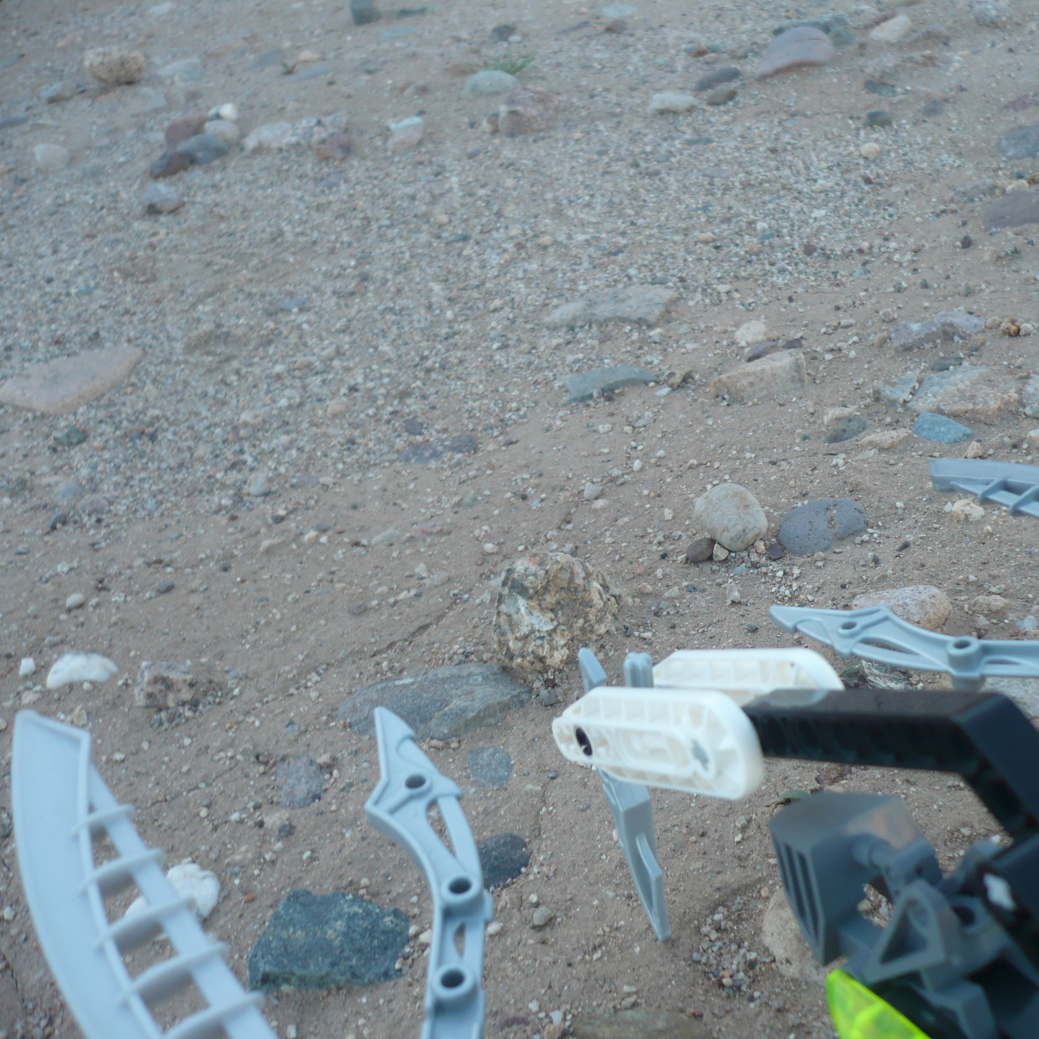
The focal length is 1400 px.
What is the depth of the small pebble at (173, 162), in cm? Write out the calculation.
Endpoints: (149, 172), (190, 156)
Real size ≈ 2.0 cm
Size in the image = √((190 − 149)² + (172 − 156)²) = 44 px
Depth = focal length × real size ÷ size in the image = 1400 × 2.0 ÷ 44 = 63.6 cm
